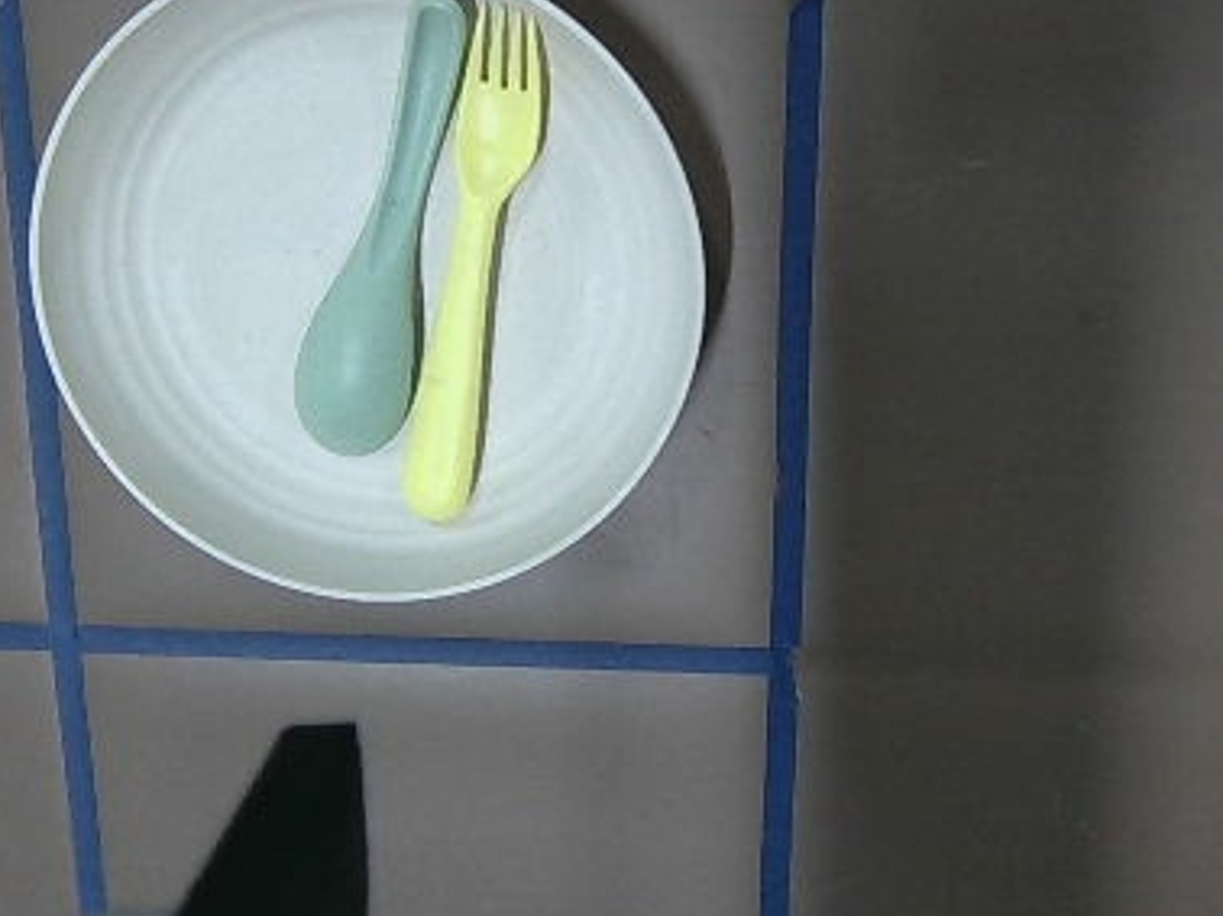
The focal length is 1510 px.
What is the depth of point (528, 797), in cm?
52.3
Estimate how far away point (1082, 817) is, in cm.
51.1
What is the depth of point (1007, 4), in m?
0.444
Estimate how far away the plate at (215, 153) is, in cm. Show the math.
Actual size ≈ 20.3 cm
Opposite edges: (124, 27), (607, 510)
Size in pixels = √((607 − 124)² + (510 − 27)²) = 683 px
Depth = focal length × actual size / size in pixels = 1510 × 20.3 / 683 = 44.9 cm
